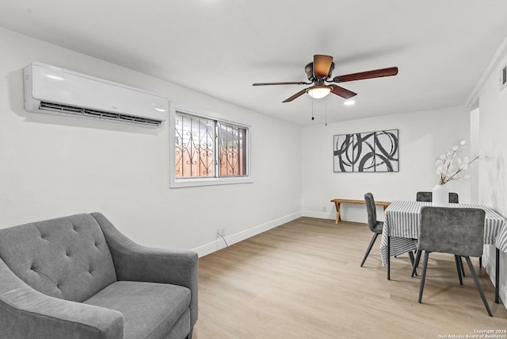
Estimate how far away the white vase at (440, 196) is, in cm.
288.1
